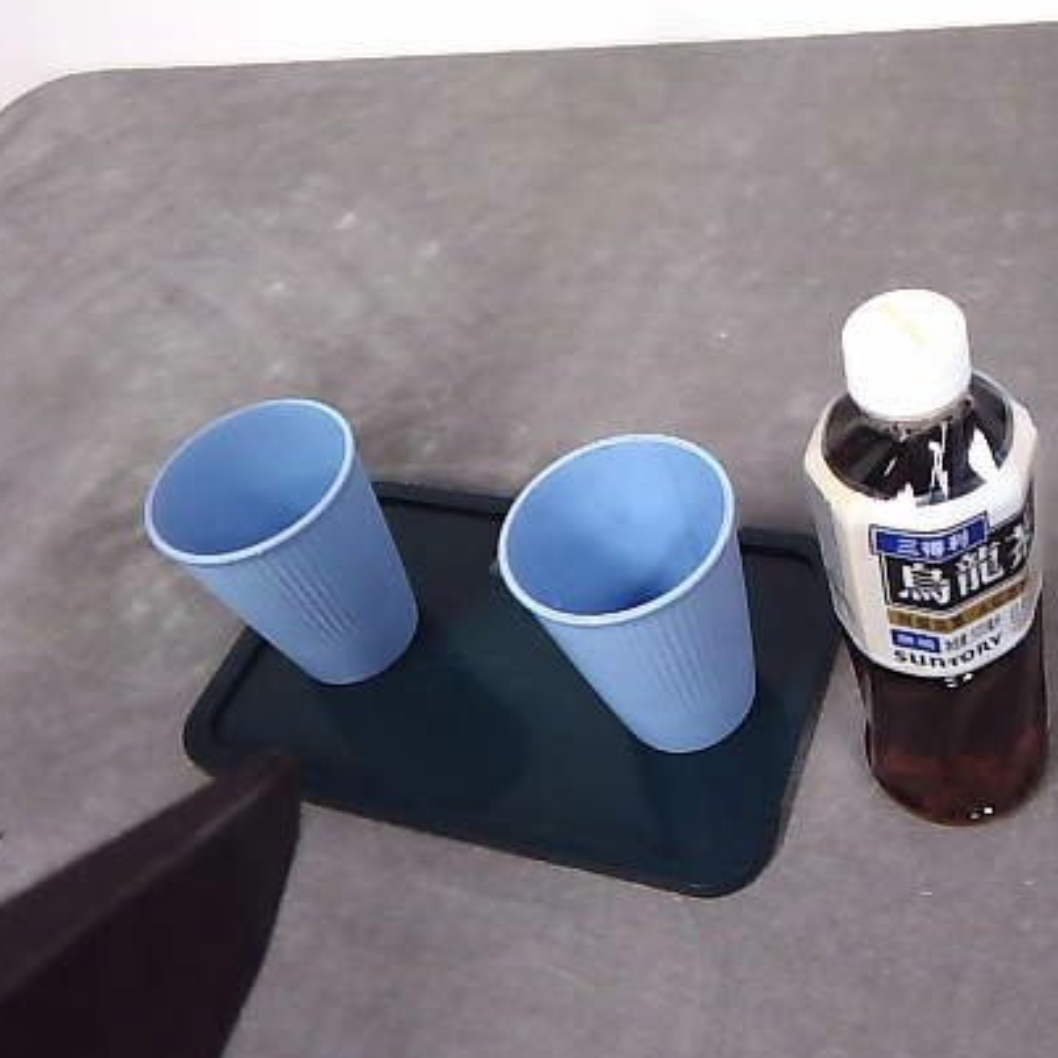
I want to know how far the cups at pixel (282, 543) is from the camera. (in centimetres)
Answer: 43.6
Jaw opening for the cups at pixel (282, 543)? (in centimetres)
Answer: 7.8
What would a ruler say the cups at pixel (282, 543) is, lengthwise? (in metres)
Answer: 0.120
